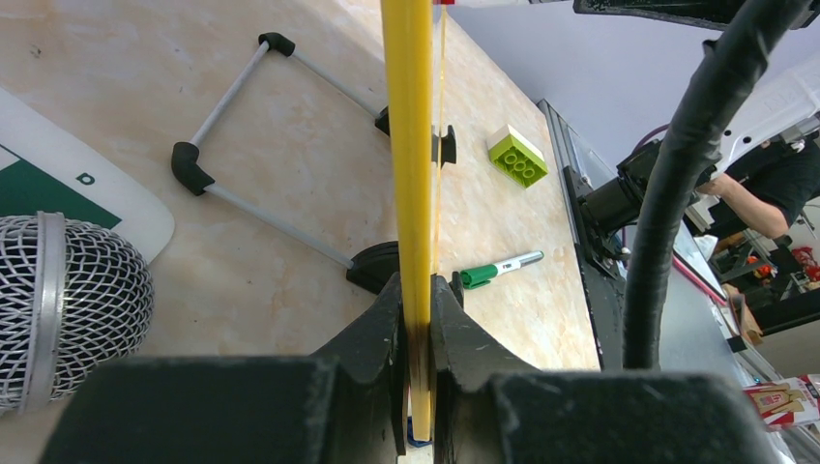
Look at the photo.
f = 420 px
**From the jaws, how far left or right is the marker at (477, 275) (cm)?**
Right 4.3 centimeters.

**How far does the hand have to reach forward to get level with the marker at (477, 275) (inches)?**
3.5 inches.

